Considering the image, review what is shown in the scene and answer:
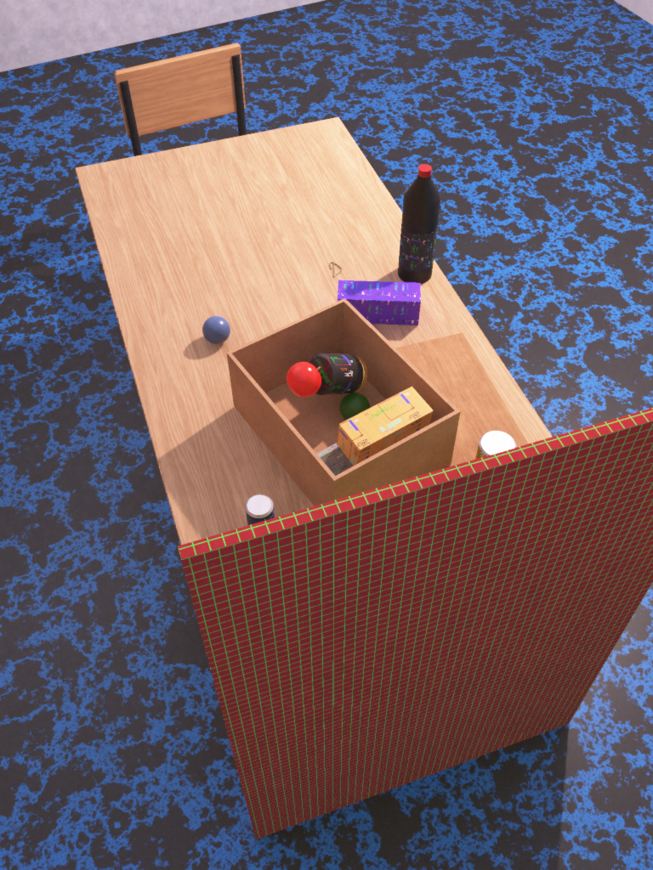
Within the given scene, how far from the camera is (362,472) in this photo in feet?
5.248

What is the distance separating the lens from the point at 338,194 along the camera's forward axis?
2.405 metres

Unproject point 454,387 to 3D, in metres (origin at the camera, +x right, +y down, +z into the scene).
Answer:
(0.292, -0.108, 1.932)

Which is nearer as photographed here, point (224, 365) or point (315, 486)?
point (315, 486)

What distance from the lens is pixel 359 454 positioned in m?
1.624

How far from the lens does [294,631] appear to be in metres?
1.269

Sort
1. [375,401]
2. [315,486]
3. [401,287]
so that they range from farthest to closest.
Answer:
1. [401,287]
2. [375,401]
3. [315,486]

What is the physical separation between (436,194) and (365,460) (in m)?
0.755

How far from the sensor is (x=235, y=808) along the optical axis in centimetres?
207.3

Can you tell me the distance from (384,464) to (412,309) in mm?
543

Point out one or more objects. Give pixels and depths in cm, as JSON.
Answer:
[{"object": "box", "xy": [383, 426], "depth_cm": 164.7}, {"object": "jar", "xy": [339, 373], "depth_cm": 176.5}]

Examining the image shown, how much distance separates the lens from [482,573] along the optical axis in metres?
1.338

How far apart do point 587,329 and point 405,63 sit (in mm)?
2057

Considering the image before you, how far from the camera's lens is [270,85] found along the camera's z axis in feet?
13.940

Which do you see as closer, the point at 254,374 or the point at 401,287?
the point at 254,374

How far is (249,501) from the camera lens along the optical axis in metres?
1.576

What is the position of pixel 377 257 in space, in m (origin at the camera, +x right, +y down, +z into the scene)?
(0.136, -0.469, 2.231)

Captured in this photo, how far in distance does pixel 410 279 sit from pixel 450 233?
1.440 meters
